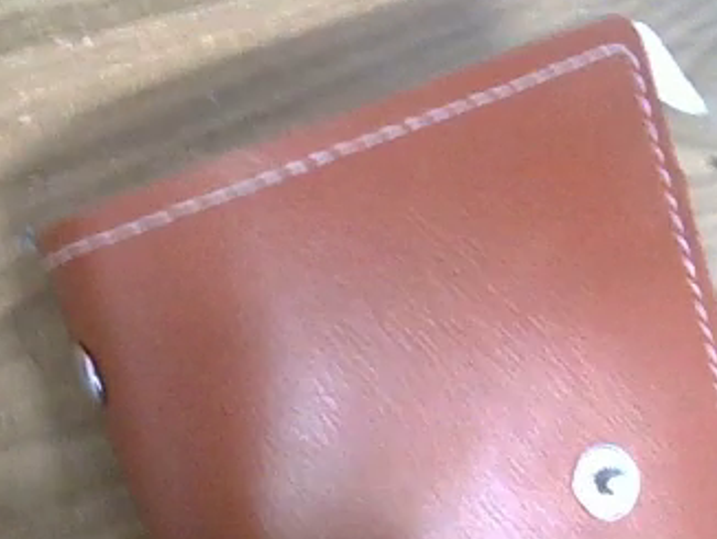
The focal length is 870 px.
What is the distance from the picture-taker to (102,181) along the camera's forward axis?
10.2 centimetres

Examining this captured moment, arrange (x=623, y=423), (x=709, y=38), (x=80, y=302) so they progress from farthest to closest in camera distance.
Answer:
(x=709, y=38), (x=623, y=423), (x=80, y=302)

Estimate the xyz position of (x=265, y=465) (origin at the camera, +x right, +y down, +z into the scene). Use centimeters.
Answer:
(-1.0, 2.0, 8.7)

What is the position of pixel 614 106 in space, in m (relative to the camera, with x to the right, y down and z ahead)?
(0.030, -0.019, 0.107)

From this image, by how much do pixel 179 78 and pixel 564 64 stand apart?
4.6 centimetres

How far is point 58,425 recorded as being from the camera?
0.312ft

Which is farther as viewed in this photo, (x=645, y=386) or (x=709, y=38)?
(x=709, y=38)

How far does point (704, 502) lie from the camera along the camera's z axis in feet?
0.36

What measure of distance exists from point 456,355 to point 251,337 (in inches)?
0.91

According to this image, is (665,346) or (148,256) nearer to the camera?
(148,256)

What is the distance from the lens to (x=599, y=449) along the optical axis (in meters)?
0.10

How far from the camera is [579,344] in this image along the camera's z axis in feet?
0.34

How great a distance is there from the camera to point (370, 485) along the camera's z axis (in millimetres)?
91

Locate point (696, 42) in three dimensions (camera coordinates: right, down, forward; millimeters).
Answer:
(56, -37, 155)

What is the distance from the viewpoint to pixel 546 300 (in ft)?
0.33

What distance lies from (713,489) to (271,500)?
0.06 meters

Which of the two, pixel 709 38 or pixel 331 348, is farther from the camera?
pixel 709 38

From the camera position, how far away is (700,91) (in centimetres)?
15.5

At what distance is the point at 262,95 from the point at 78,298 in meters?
0.04

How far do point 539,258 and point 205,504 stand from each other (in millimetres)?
47

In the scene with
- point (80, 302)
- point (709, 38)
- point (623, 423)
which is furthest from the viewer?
point (709, 38)

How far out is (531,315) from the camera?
0.10m
